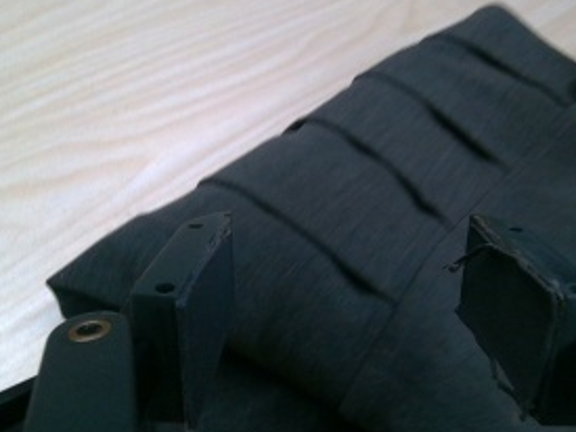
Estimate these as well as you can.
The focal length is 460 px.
**Question:** ok so pixel x=200, y=137 and pixel x=63, y=340, which one is further away from the camera in this shot
**Answer:** pixel x=200, y=137

**Question:** Answer this for the image: pixel x=445, y=9 closer to the camera than pixel x=267, y=380? (yes/no)
**Answer:** No.

**Question:** For this image, determine the depth of pixel x=82, y=133. I need it in cm. Just the number.
**Answer:** 21.2

**Question:** Depth check: is pixel x=264, y=296 in front of pixel x=451, y=91 from the camera's point of view? (yes/no)
**Answer:** Yes.

